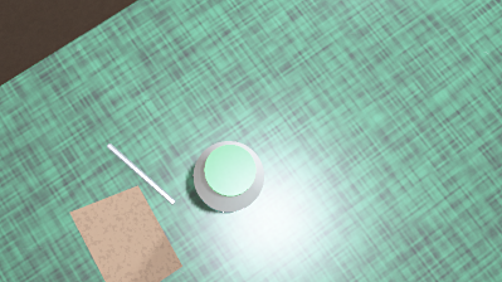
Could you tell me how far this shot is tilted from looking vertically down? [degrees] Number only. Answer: 11
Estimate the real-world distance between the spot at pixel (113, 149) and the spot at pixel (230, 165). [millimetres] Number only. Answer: 154
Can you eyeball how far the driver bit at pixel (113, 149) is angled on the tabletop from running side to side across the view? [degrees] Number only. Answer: 40
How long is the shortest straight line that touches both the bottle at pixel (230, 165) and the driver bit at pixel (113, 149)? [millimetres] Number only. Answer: 21
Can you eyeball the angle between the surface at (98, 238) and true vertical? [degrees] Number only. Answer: 42
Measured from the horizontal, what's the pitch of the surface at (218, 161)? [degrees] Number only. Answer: 0
